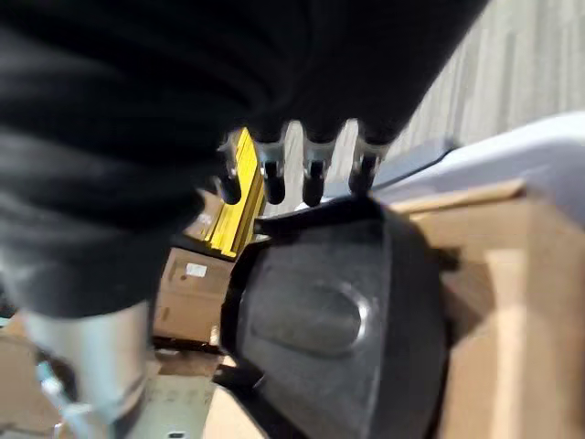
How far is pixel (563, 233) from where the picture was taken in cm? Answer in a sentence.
It's about 13.9 cm away.
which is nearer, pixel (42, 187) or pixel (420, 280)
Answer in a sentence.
That would be pixel (42, 187).
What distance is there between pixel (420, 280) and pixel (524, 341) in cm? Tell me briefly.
Looks like 4.8 cm.
